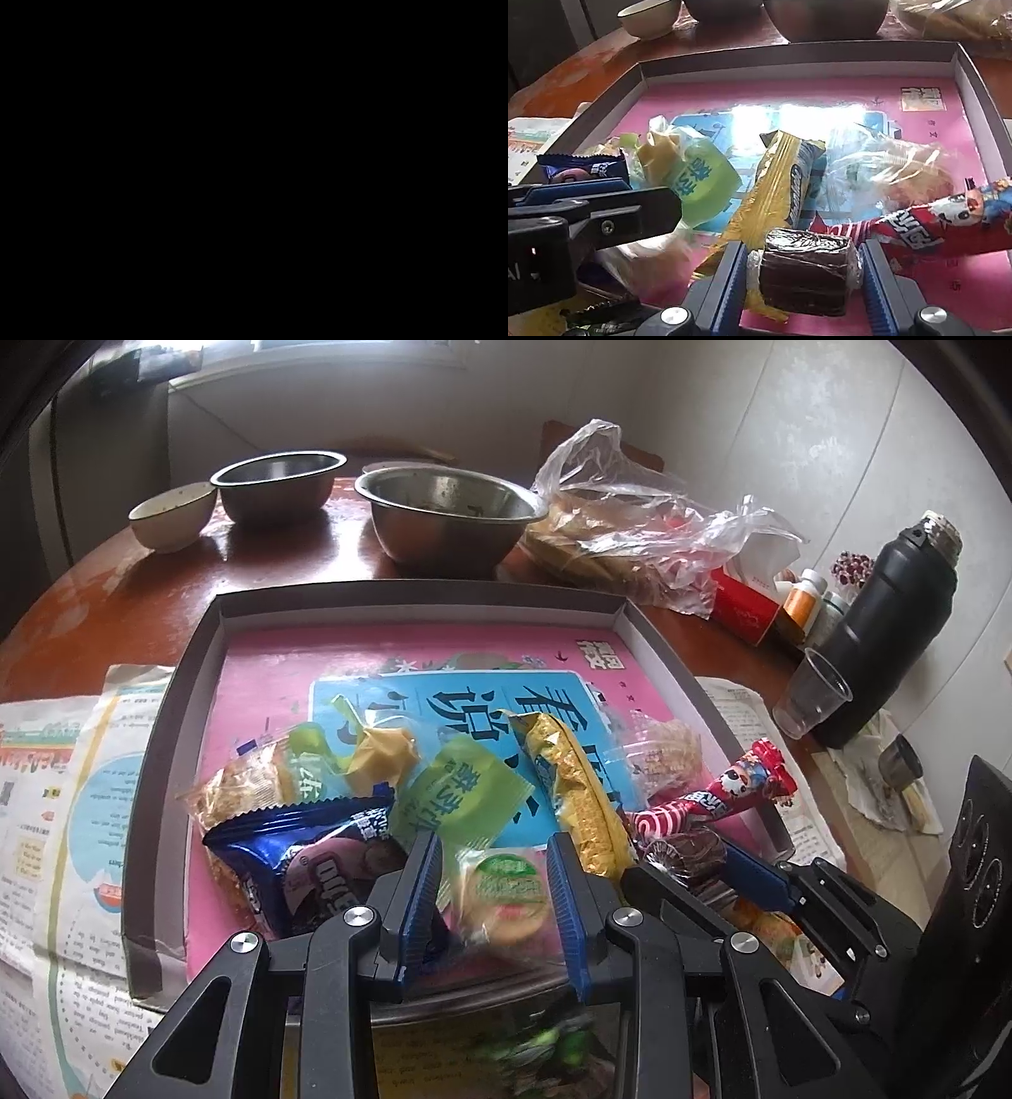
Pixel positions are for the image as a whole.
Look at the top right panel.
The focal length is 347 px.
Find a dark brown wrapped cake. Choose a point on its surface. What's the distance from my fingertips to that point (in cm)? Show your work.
Where the fingertips would meet: pixel (809, 255), depth ≈ 12.9 cm
Dark brown wrapped cake: pixel (807, 271), depth ≈ 10.5 cm
Forward = object depth − fingertip depth = 10.5 − 12.9 = -2.4 cm
Right of the fingertips ≈ -0.1 cm
Down from the fingertips ≈ -0.2 cm
Distance = √(forward² + right² + down²) = √((-2.4)² + (-0.1)² + (-0.2)²) = 2.4 cm
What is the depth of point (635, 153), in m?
0.19
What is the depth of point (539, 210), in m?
0.07
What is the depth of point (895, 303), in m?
0.08
